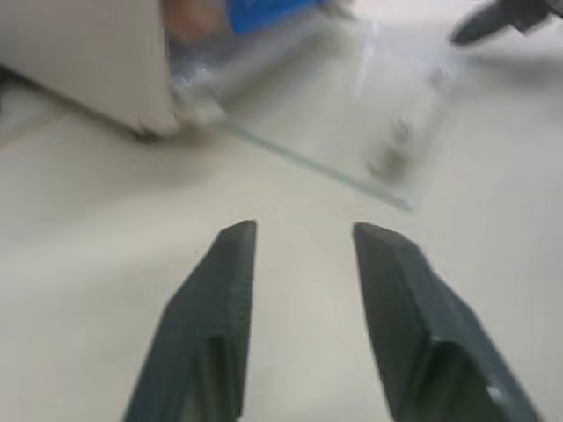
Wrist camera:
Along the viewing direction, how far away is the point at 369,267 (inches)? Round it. around 3 inches
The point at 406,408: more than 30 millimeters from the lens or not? yes
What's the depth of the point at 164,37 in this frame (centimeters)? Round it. around 17 centimeters
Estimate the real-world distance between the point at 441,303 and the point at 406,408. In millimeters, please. around 21 millimeters
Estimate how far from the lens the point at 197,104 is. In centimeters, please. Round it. around 20 centimeters
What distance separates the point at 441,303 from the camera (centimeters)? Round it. around 6 centimeters
